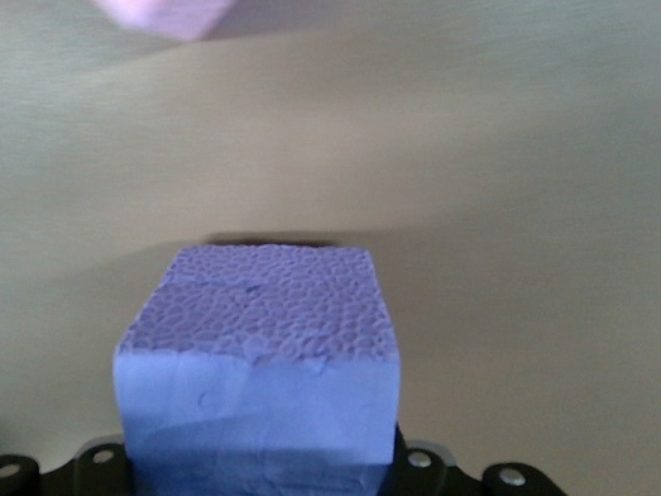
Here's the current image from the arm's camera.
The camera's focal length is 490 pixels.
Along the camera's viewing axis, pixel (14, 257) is 0.155 meters out.
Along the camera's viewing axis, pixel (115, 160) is 0.147 meters out.
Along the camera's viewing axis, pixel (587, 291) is 0.179 meters out.
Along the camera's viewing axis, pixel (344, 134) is 0.150 meters out.
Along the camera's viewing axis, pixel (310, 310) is 0.116 meters out.
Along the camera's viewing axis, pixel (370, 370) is 0.101 meters out.
